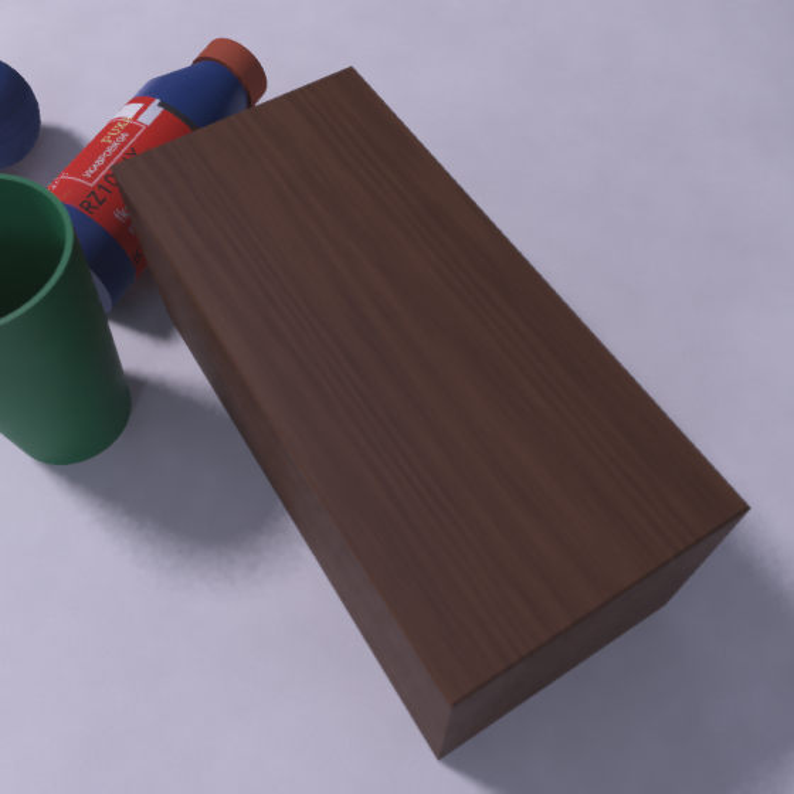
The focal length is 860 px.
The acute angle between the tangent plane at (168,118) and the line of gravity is 69 degrees.
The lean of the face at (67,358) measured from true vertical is 5 degrees.
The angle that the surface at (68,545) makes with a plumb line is 90 degrees.
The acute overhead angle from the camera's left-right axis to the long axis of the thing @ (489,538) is 58 degrees.
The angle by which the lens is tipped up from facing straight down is 30 degrees.
